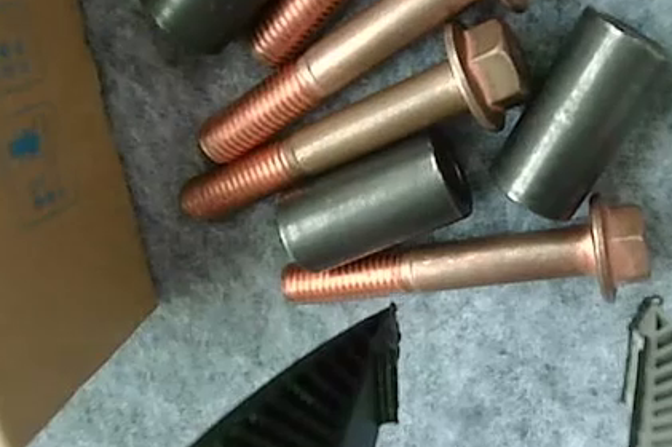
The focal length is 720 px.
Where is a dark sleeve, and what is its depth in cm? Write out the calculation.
Pixel: (374, 205)
Edges: (281, 241), (460, 169)
Apparent size = √((460 - 281)² + (241 - 169)²) = 193 px
Real size ≈ 3.7 cm
Distance = focal length · real size / apparent size = 720 · 3.7 / 193 = 13.8 cm
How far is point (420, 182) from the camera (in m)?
0.129
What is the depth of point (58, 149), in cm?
13.0
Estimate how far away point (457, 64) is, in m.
0.119
